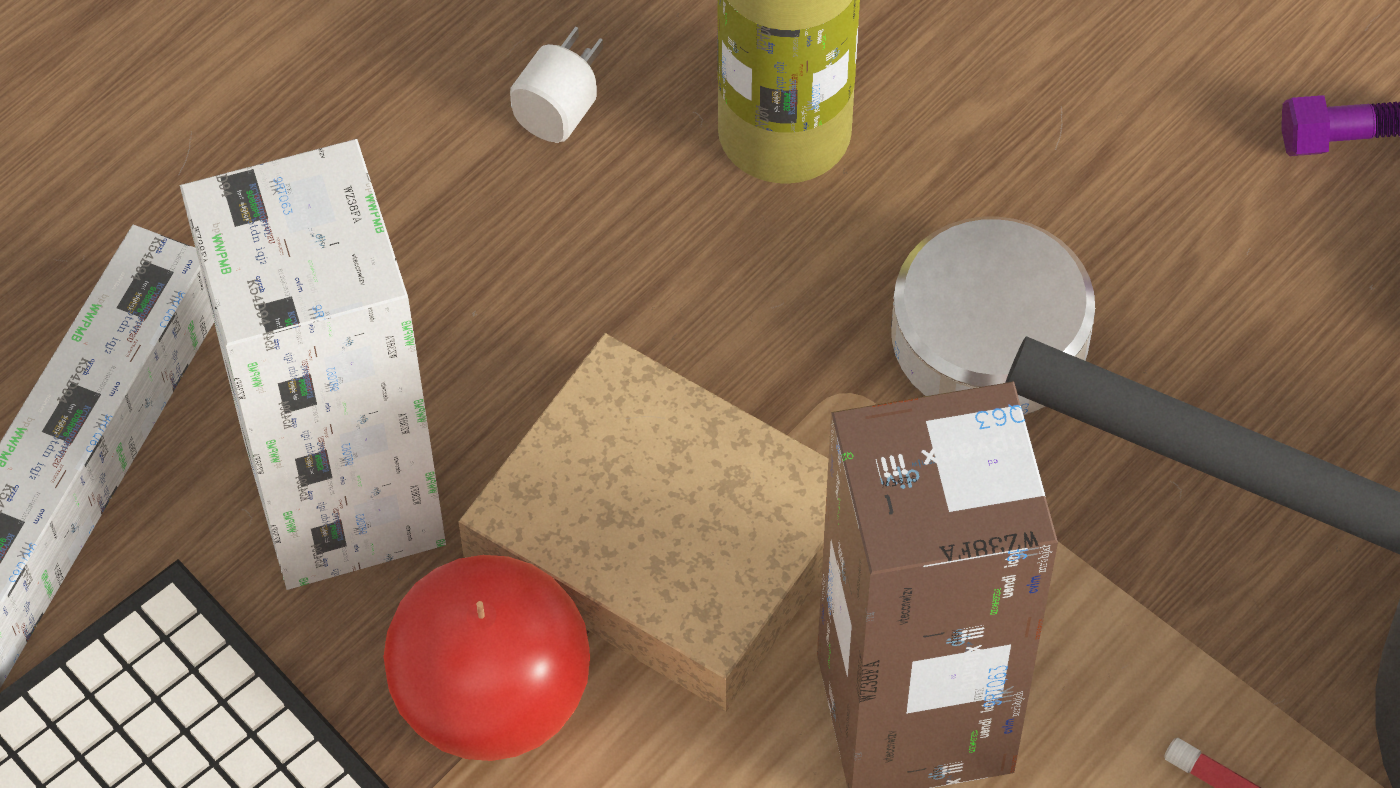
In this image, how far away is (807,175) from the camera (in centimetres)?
149.4

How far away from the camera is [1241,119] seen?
4.961 ft

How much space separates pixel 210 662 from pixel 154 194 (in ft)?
0.79

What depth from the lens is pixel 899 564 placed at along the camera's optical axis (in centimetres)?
117.4

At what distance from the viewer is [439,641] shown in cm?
130.5

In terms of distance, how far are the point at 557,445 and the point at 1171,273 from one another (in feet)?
0.94

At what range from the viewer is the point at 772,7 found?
1384 mm

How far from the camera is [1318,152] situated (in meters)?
1.49

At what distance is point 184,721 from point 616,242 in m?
0.29

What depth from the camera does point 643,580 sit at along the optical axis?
136.1 centimetres

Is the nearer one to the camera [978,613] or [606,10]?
[978,613]

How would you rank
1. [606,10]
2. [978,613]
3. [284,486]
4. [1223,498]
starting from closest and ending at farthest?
[978,613] → [284,486] → [1223,498] → [606,10]

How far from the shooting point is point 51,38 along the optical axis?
5.044ft

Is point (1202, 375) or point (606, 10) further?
point (606, 10)

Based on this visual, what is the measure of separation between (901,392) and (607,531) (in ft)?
0.50

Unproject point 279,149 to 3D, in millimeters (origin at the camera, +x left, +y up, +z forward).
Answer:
(188, 109, 1507)

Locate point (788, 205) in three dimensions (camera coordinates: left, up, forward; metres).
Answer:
(-0.039, 0.083, 1.490)
